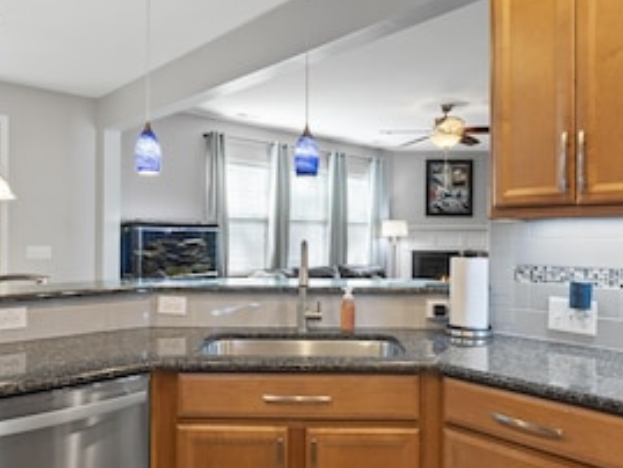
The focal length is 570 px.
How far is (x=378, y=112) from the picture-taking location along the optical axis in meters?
6.60

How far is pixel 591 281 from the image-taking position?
207 cm

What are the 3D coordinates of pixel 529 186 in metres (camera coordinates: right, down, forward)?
(0.73, -0.16, 1.94)

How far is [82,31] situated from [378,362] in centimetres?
345

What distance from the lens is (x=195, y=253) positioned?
616 cm

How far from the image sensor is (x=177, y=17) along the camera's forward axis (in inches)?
149

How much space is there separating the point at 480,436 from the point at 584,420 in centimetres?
33

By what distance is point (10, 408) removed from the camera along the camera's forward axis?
5.11ft

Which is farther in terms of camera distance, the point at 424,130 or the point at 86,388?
the point at 424,130

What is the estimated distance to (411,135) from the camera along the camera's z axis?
7.95 metres

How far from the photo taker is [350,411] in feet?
6.09

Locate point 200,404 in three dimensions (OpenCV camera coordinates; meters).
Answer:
(-0.37, 0.56, 1.87)

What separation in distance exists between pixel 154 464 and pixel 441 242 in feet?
25.2

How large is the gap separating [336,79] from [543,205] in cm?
368

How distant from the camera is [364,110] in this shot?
6.50 metres

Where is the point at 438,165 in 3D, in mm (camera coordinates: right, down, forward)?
(2014, -1084, 9194)

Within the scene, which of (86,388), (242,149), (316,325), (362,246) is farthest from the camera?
(362,246)

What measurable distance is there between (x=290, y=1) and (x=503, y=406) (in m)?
2.75

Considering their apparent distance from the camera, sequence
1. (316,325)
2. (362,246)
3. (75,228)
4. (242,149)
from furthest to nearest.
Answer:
(362,246)
(242,149)
(75,228)
(316,325)

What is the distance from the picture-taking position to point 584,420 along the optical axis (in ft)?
4.94

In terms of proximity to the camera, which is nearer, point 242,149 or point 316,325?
point 316,325

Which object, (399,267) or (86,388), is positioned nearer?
(86,388)

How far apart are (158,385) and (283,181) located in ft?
18.8
